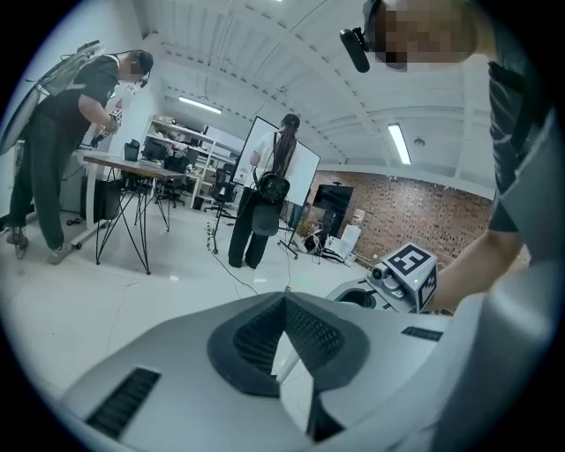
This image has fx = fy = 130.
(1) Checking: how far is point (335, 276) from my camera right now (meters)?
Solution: 2.235
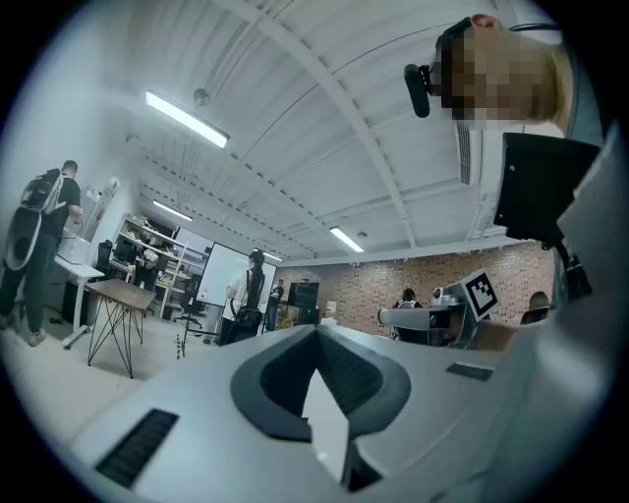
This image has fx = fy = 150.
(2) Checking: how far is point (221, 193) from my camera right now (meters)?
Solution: 3.241
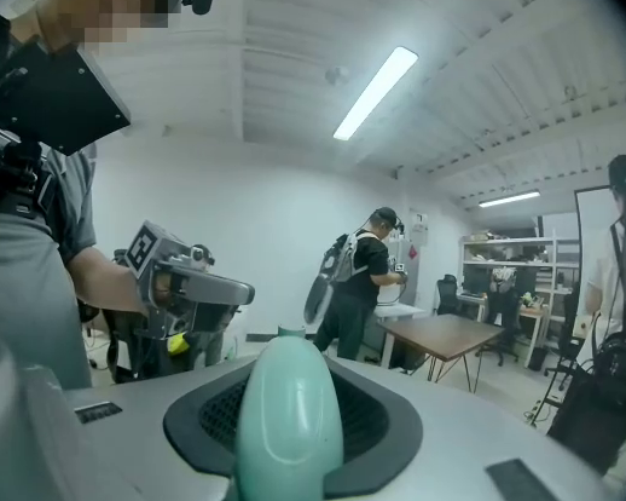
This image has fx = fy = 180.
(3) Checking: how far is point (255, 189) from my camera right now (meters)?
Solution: 2.612
